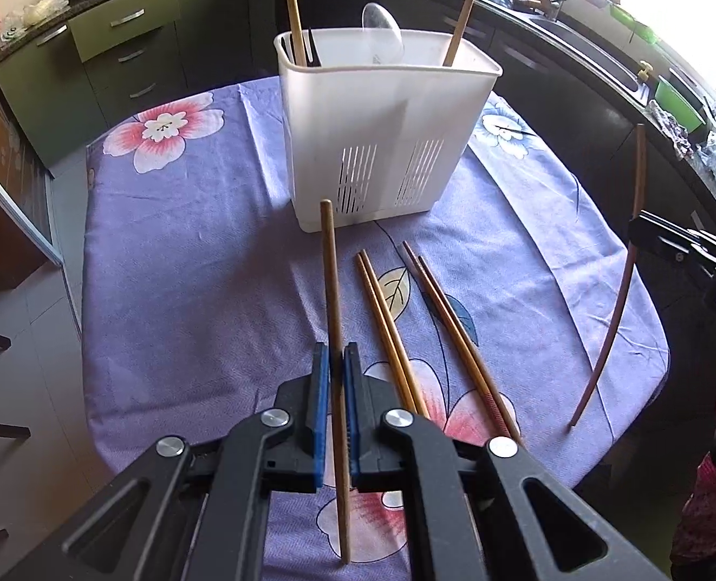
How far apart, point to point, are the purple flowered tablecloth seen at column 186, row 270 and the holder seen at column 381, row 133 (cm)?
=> 18.9 centimeters.
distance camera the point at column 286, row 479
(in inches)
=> 2.7 inches.
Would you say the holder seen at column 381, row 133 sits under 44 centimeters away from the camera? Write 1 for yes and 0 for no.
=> 1
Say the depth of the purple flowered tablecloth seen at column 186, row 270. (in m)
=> 0.253 meters.
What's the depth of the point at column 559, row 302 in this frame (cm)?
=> 28.8 centimeters.
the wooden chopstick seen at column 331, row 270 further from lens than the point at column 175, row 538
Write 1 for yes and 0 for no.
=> 1
